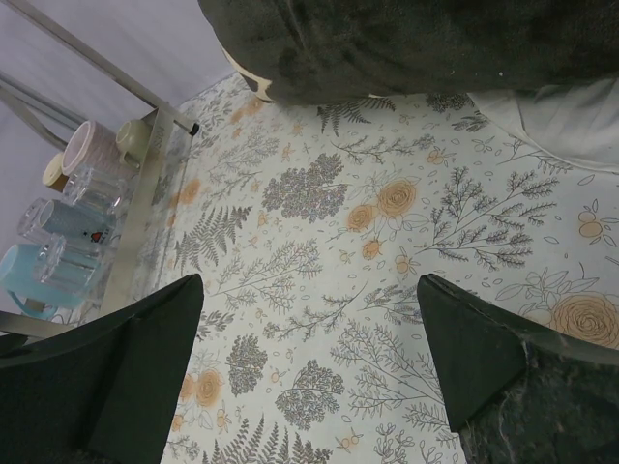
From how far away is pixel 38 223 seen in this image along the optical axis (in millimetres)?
578

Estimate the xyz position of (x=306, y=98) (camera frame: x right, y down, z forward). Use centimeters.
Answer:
(-0.7, -14.3, 38.9)

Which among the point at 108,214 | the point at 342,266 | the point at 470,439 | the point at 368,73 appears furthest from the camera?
the point at 108,214

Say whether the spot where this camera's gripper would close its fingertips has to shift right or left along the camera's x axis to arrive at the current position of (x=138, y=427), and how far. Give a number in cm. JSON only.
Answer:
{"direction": "left", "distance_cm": 4.4}

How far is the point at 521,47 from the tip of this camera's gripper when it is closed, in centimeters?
19.6

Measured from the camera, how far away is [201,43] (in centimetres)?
65.5

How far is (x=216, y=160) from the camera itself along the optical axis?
594 millimetres

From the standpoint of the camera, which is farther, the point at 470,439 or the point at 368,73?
the point at 368,73

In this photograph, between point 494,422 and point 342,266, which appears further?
point 342,266

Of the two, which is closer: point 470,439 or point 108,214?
point 470,439

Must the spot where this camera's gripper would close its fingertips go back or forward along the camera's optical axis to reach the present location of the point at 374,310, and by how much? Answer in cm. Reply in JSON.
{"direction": "forward", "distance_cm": 18.4}

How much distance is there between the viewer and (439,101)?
37.9 centimetres

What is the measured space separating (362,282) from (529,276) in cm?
13.8

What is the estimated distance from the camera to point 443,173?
0.34 meters

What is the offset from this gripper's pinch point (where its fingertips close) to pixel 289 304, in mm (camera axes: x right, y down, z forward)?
(-24, 52, 244)

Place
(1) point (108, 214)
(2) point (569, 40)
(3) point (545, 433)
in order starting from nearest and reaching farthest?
(3) point (545, 433), (2) point (569, 40), (1) point (108, 214)

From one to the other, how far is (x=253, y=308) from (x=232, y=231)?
124mm

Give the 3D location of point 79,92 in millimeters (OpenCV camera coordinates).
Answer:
(-501, -310, 804)

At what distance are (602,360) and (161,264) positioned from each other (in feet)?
1.91

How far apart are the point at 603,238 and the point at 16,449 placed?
31.2 cm

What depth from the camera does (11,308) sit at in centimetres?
72.4

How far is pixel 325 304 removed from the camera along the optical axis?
1.203 feet

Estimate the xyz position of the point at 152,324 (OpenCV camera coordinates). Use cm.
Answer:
(-4.4, 2.4, 10.3)

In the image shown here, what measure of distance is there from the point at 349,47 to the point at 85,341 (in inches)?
10.69

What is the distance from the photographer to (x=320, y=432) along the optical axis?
32.0 centimetres

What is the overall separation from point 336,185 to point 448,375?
1.040 ft

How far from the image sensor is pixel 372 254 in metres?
0.36
